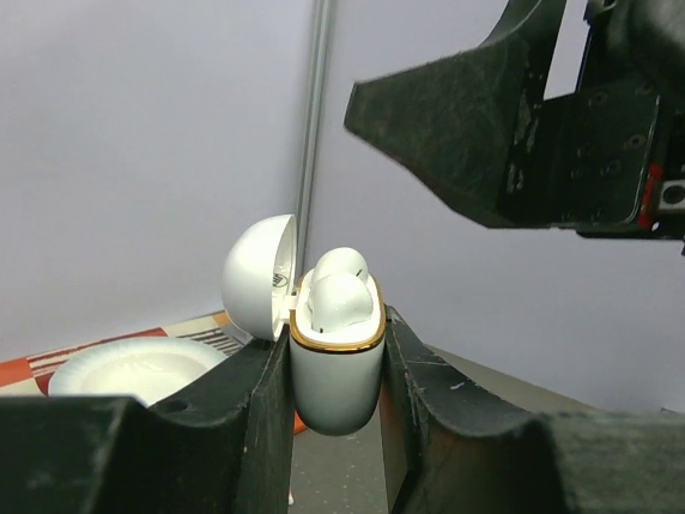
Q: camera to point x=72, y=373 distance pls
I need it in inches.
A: 22in.
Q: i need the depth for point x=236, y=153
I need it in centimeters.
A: 87cm.
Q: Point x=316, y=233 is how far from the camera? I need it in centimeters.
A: Looks like 104cm.
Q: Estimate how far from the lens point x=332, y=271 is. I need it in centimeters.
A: Its depth is about 12cm.
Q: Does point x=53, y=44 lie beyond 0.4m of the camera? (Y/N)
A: Y.
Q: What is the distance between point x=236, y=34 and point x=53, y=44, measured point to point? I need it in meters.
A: Roughly 0.31m in a straight line.
